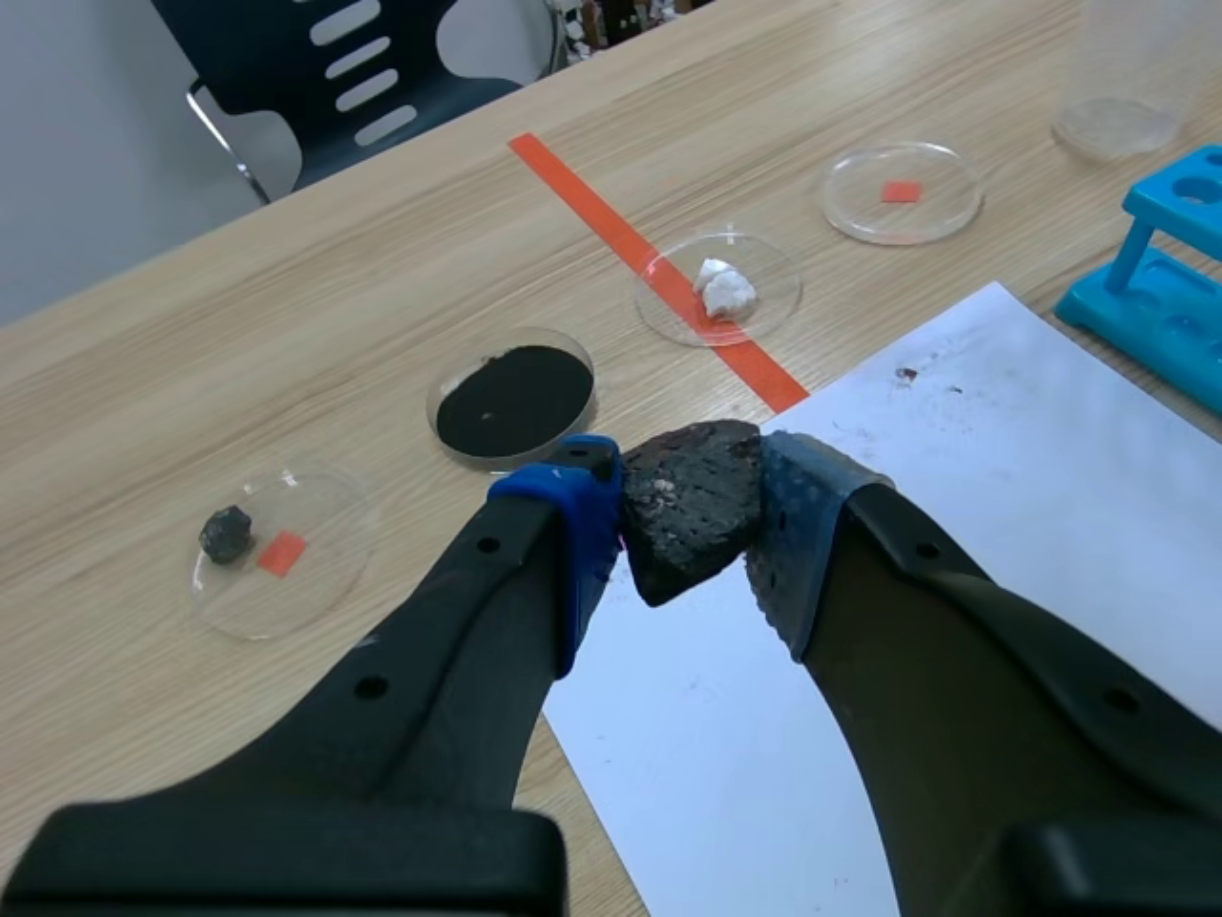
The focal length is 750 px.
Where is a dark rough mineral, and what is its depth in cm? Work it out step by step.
Position in the image: (694, 511)
Edges: (623, 512), (760, 512)
Span in the image = 760 - 623 = 137 px
True span ~ 2.6 cm
Distance from the camera = focal length * true span / span in the image = 750 * 2.6 / 137 = 14.2 cm
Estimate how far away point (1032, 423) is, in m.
0.33
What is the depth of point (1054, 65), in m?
0.48
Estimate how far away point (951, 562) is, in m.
0.10
